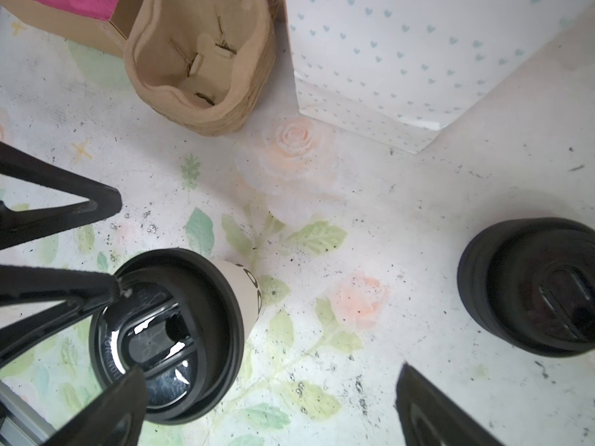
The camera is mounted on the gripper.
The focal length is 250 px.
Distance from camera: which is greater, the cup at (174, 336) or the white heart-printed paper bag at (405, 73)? white heart-printed paper bag
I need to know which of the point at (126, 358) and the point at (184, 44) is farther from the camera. point at (184, 44)
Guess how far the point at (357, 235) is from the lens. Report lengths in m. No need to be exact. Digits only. 0.23
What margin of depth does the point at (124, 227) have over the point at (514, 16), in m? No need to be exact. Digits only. 0.15
